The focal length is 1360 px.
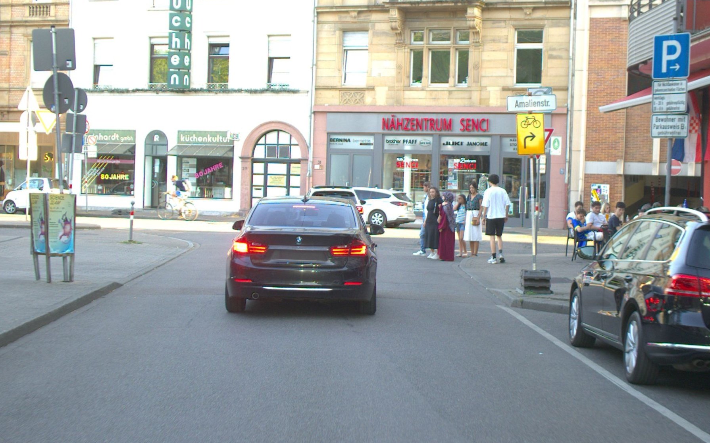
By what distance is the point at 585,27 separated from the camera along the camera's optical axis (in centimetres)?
5134

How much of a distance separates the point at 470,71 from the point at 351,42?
5151 millimetres

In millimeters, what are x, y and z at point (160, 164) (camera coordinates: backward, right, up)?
(-58904, -8415, 2467)

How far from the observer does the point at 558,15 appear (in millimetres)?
51774

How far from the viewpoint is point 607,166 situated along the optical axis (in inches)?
2013

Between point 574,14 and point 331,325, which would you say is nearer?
point 331,325

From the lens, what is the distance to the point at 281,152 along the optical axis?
56.5 metres

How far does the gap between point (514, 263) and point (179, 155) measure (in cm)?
3204

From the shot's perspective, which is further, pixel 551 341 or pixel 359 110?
pixel 359 110

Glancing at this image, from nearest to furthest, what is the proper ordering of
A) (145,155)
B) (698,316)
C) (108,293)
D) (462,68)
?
(698,316) → (108,293) → (462,68) → (145,155)

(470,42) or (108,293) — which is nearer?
(108,293)

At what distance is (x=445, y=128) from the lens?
2104 inches

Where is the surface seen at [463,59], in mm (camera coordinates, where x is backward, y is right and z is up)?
(-59281, 4730, 7027)

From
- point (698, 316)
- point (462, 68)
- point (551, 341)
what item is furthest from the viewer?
point (462, 68)

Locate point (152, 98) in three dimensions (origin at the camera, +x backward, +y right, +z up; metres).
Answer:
(-58.70, -8.75, 5.28)

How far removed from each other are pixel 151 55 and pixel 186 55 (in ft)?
8.61

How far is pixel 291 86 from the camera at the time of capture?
56.3 m

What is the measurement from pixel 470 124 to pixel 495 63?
8.27 feet

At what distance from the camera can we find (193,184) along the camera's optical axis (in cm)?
4971

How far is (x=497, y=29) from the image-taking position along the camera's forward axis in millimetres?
52665

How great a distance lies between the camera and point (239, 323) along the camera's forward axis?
15.1m

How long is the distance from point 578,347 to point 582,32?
38777 mm

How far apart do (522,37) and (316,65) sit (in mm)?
8707
